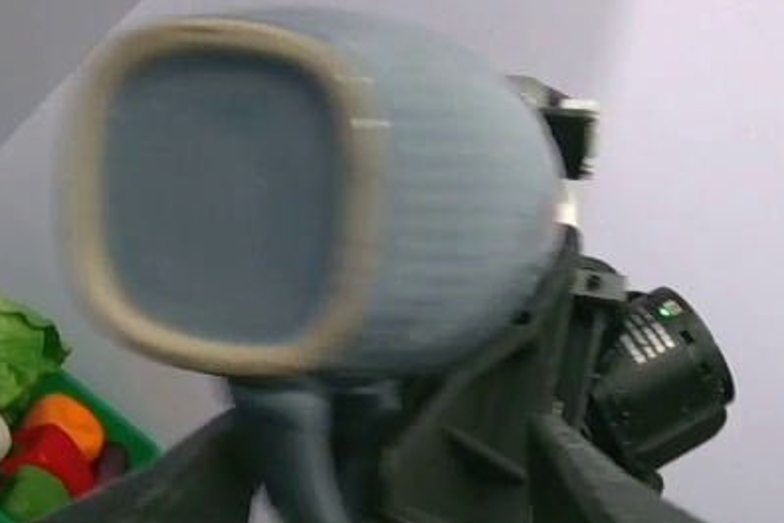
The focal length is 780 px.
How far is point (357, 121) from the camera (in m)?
0.089
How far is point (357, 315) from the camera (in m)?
0.094
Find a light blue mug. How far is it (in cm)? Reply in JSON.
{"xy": [309, 193], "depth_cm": 9.1}
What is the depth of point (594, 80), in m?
0.795
